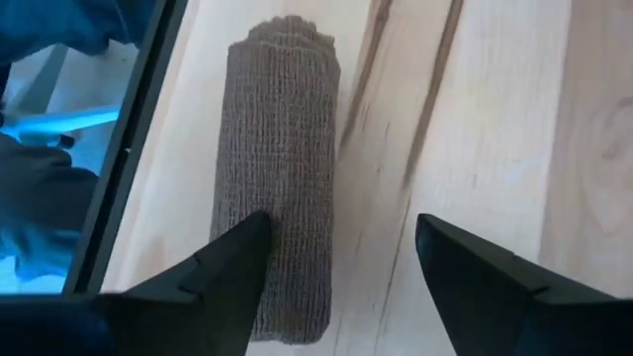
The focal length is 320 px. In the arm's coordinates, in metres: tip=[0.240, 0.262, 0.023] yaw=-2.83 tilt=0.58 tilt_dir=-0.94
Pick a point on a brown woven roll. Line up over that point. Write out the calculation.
Brown woven roll: pixel (275, 152)
Spot straight below the gripper: (354, 233)
Gap right in the image ≈ -0.021 m
Gap up in the image ≈ 0.026 m
Image right, in the arm's axes = (cos(yaw), sin(yaw)) = (cos(-2.83), sin(-2.83)) = (-0.952, -0.307)
Image up, in the arm's axes = (-sin(yaw), cos(yaw)) = (0.307, -0.952)
Move = gap right · image right + gap up · image up = -0.021 · (-0.952, -0.307) + 0.026 · (0.307, -0.952) = (0.028, -0.018) m
New position = tip + move = (0.240, 0.262) + (0.028, -0.018) = (0.268, 0.244) m
Distance to move = √(0.028² + (-0.018)²) = 0.033 m
Lined up before moving (within 0.02 m)? 0.033 ≥ 0.02, so no
